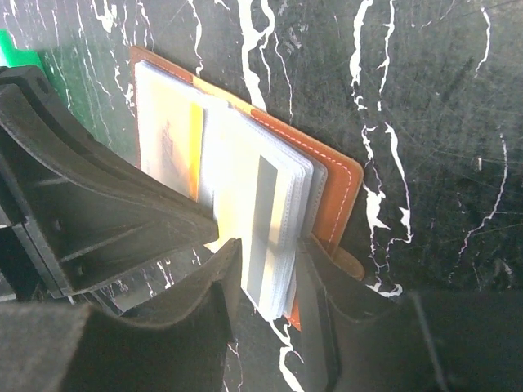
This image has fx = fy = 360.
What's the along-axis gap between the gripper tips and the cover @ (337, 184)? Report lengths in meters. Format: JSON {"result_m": 0.011}
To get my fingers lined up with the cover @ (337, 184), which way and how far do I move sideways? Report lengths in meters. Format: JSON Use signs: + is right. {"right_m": 0.033}
